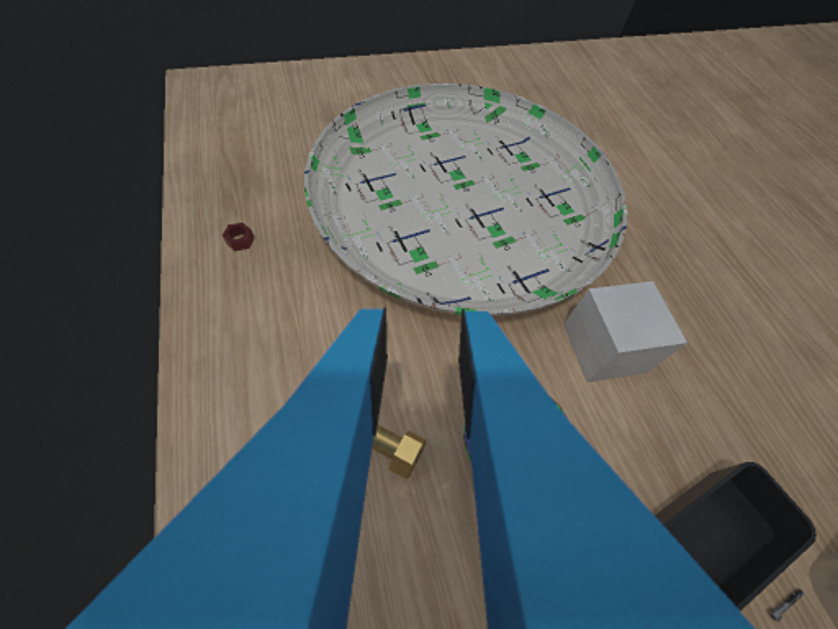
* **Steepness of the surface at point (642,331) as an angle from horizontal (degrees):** 0
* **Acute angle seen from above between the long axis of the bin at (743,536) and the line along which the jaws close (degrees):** 30
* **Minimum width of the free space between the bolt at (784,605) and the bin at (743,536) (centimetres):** 1.6
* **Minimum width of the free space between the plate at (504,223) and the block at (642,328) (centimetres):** 0.6
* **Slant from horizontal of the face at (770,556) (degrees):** 89
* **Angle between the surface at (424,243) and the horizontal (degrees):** 0
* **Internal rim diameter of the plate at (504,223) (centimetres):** 21.6
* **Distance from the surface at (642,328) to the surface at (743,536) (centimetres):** 11.2
